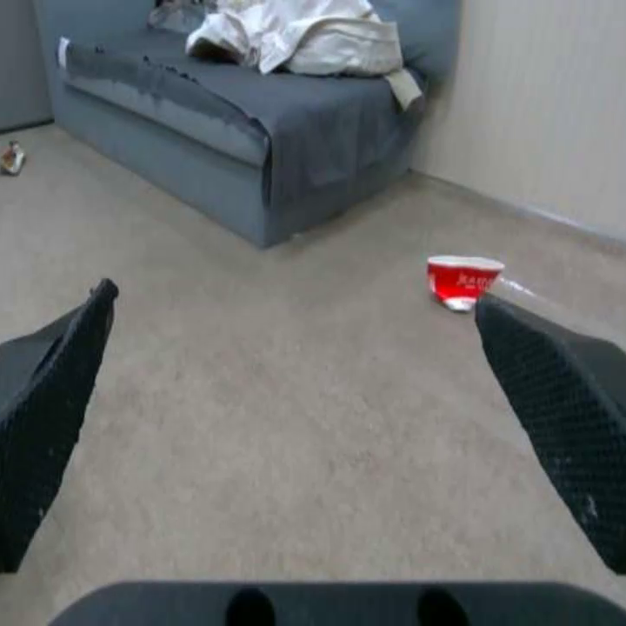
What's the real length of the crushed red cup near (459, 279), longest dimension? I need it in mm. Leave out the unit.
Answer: 126
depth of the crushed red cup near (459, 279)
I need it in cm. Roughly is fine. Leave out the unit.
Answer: 91
